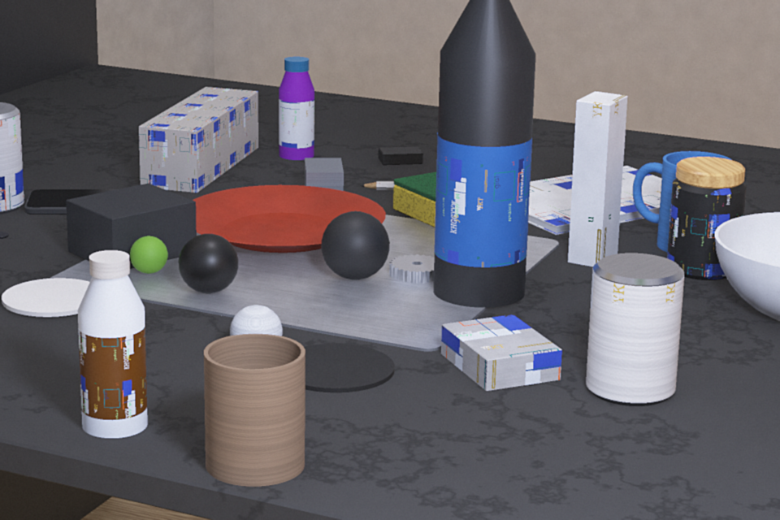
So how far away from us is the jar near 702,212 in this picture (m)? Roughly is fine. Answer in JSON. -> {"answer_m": 1.7}
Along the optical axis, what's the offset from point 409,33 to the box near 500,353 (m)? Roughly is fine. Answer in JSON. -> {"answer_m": -3.4}
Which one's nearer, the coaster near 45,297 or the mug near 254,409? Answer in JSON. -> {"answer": "mug"}
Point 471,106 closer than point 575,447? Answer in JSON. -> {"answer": false}
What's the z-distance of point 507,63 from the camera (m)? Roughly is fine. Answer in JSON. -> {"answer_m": 1.6}
